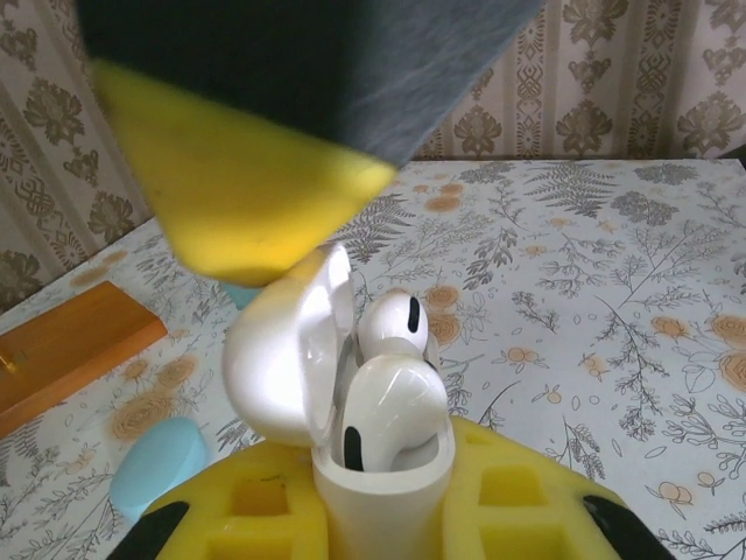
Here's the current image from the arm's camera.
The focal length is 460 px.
Any idea how far the white earbud at x=398, y=399 is from the lid at x=286, y=341? Best guess: 1.7 centimetres.
Tell me the width of the white earbud at x=398, y=399 in the real world. 1.5 centimetres or so.
I'd like the distance from the camera to the white earbud at x=398, y=399. About 6.2 centimetres.
